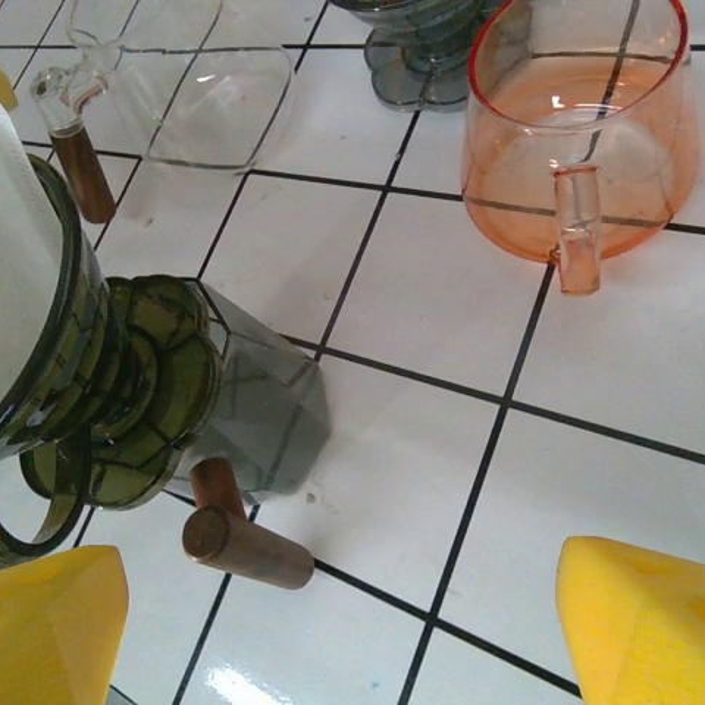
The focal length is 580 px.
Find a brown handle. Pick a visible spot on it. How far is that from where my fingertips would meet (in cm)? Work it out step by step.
Where the fingertips would meet: at (338, 572), depth ~ 9.3 cm
Brown handle: at (77, 153), depth ~ 32.8 cm
Forward = object depth - fingertip depth = 32.8 - 9.3 = 23.5 cm
Right of the fingertips ~ -14.3 cm
Down from the fingertips ~ -15.1 cm
Total distance = sqrt(forward**2 + right**2 + down**2) = sqrt(23.5**2 + (-14.3)**2 + (-15.1)**2) = 31.4 cm
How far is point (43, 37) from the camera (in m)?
0.54
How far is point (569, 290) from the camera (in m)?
0.23
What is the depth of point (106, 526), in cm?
32.5
